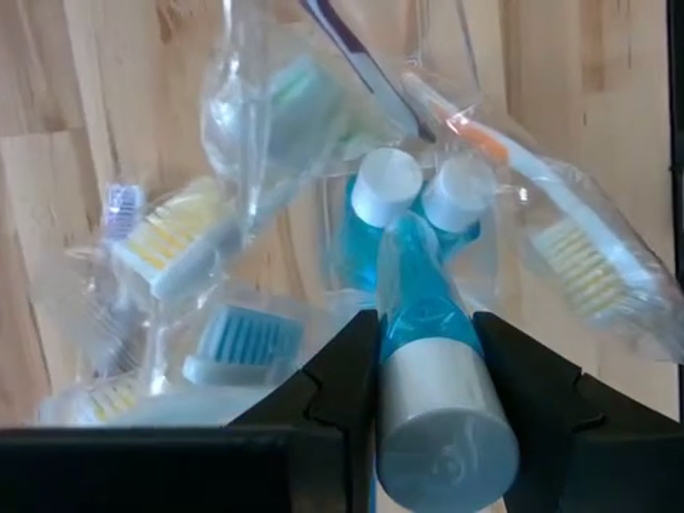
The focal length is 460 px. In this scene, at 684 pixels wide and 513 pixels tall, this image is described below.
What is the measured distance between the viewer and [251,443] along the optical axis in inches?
1.39

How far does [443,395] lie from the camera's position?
0.068m

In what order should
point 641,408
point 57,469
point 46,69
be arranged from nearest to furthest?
point 57,469
point 641,408
point 46,69

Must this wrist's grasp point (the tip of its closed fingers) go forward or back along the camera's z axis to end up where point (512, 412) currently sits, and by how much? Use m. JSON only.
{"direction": "back", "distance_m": 0.033}

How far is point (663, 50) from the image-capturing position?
0.241 metres

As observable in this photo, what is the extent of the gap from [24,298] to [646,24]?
36.6 cm

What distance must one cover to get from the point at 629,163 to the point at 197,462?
0.283 metres

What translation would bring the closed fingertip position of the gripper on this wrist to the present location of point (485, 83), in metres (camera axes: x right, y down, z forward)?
(0.057, -0.114, 0.135)

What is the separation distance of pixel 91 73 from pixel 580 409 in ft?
0.875

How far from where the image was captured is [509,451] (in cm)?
6.8

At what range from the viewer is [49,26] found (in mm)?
240

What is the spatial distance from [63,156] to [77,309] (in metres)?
0.080

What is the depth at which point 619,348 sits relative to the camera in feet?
0.852

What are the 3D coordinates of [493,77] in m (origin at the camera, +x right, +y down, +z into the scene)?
(0.082, -0.097, 0.243)

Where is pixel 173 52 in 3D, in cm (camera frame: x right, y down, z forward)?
(-8.5, -10.4, 24.2)

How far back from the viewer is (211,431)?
3.8 cm

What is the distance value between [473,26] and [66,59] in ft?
0.684

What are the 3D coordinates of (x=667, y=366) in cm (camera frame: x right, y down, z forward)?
(19.8, 6.7, 26.1)

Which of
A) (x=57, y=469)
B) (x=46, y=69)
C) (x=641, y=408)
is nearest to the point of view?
(x=57, y=469)

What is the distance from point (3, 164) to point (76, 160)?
1.38 inches

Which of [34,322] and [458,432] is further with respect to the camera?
[34,322]

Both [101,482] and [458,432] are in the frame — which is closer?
[101,482]

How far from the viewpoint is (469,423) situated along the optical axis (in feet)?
0.217

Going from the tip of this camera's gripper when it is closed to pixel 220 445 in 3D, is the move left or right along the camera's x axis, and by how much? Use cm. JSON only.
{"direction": "left", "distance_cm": 2.9}

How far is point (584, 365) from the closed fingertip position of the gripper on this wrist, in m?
0.202

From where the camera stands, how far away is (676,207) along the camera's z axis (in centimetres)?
24.7

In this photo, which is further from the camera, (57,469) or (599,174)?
(599,174)
